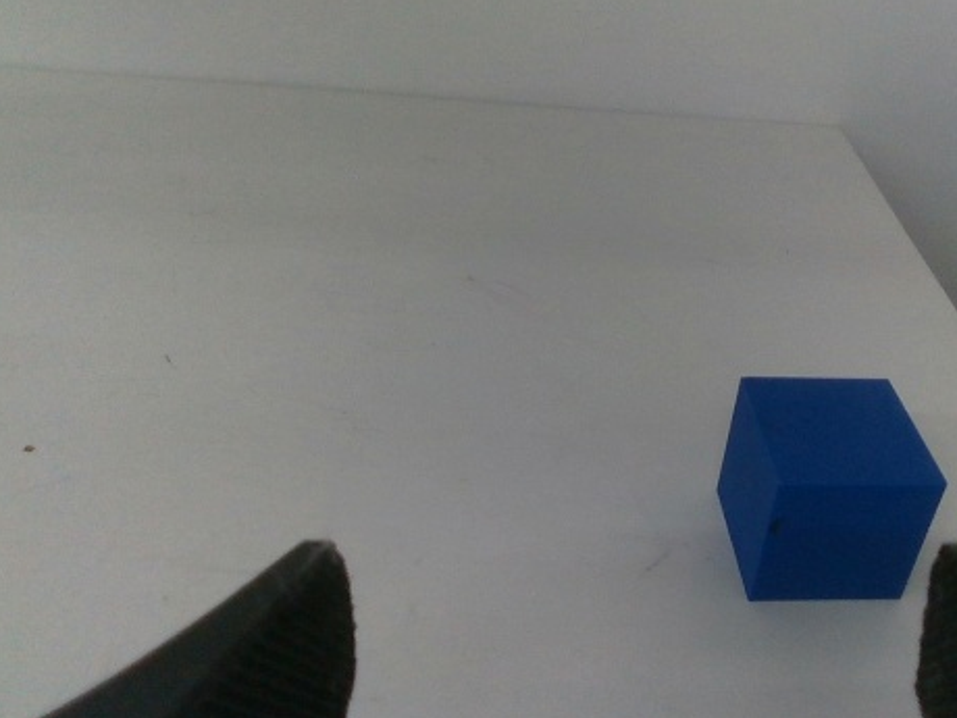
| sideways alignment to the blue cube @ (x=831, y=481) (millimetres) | 61 right |
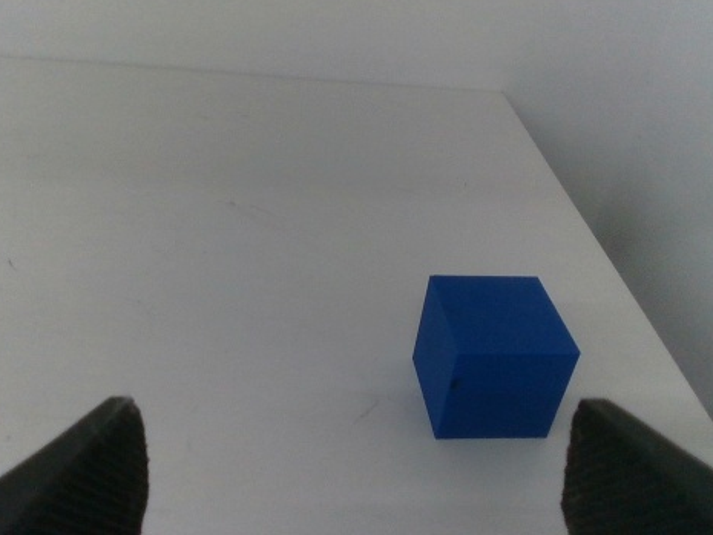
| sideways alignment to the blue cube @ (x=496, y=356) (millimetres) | 60 right |
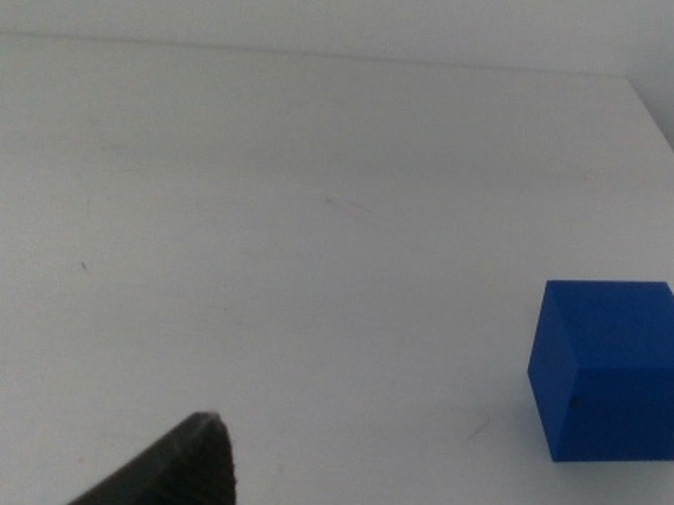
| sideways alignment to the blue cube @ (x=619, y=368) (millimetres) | 61 right |
